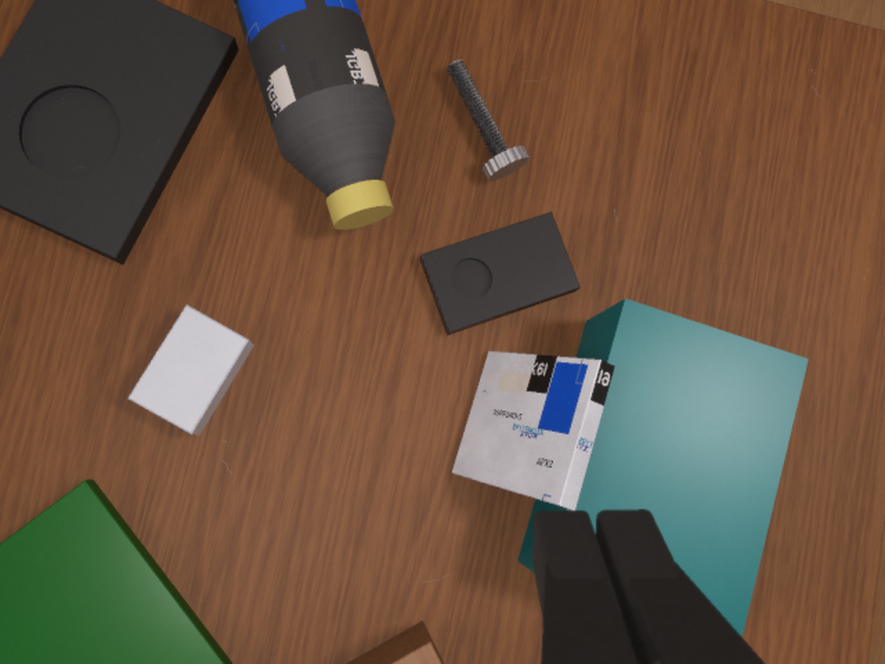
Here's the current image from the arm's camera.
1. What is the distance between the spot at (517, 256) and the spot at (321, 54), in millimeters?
136 mm.
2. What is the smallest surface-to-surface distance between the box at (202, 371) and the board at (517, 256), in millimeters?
93 mm.
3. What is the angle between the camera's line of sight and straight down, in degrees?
10 degrees.
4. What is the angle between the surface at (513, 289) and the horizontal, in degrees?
0 degrees.
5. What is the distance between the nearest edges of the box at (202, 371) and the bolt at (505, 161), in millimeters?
145 mm.
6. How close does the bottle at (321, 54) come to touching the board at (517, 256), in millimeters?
26 mm.
